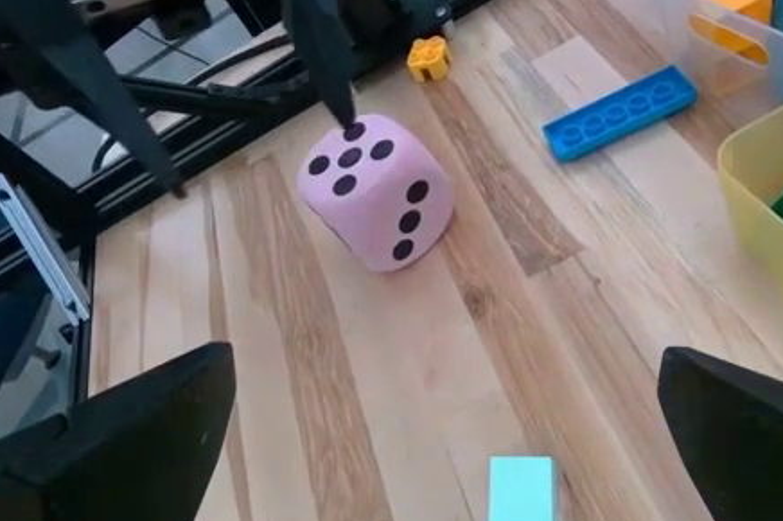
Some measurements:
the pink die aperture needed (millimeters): 104
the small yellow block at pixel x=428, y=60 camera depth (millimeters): 500
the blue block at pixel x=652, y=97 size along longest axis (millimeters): 97
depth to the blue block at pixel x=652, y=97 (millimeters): 393
